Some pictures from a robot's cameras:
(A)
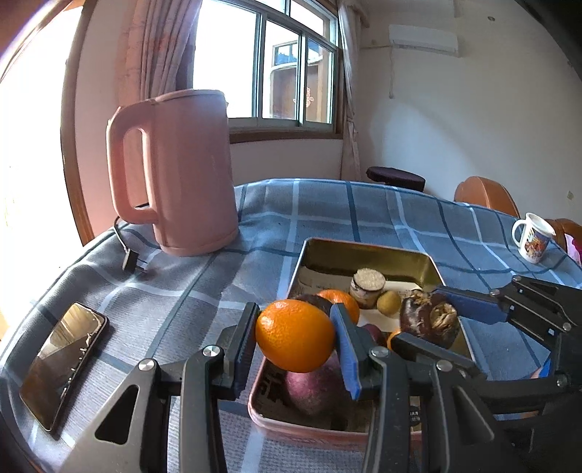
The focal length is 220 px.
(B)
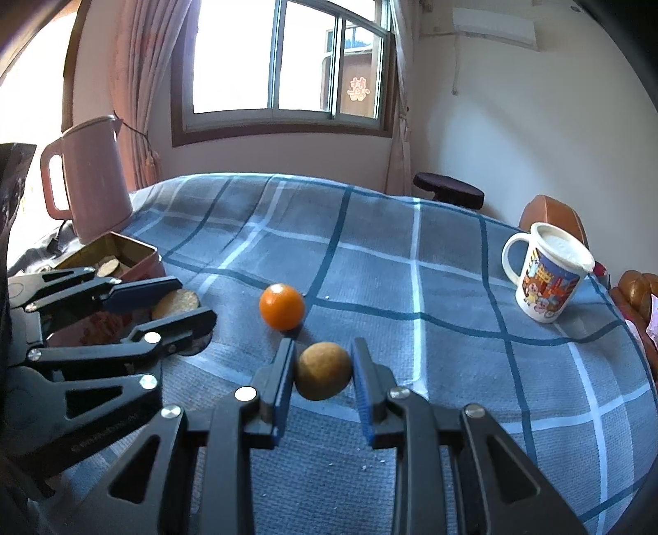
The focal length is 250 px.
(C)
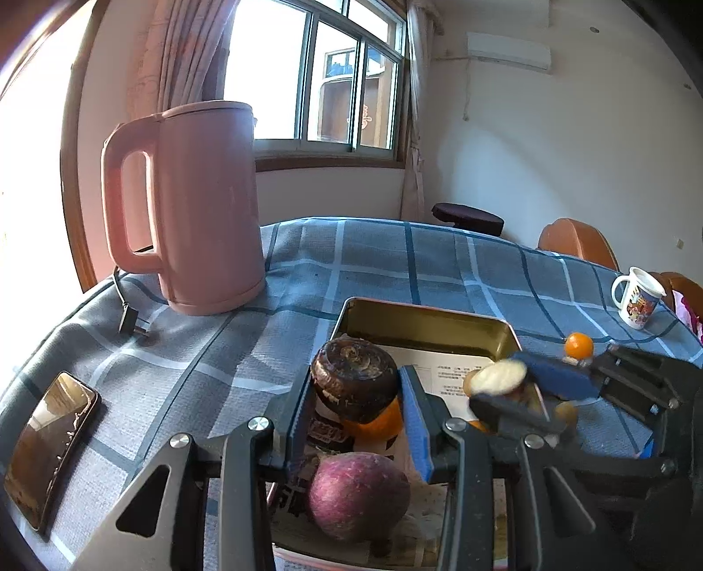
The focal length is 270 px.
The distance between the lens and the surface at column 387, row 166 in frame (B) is 217.0 centimeters.
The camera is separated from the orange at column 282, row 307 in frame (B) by 18.9 centimeters.
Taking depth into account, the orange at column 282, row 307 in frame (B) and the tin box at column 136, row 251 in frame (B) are 19.9 centimeters apart.
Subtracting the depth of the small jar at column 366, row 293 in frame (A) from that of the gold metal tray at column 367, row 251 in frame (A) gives 3.8 centimeters.
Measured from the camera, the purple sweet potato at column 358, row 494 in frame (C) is 8.4 centimeters away.
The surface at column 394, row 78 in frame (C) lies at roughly 168.7 centimeters from the camera.
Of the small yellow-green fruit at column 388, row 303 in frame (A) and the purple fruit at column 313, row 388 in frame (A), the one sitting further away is the small yellow-green fruit.
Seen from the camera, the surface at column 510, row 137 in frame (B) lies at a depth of 142.9 centimeters.
